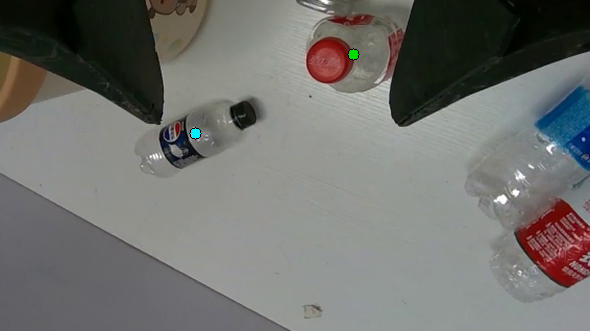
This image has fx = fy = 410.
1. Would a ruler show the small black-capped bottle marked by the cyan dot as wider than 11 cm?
no
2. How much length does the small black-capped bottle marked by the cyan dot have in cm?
~15.6 cm
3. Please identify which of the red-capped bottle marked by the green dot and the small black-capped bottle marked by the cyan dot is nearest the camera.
the red-capped bottle
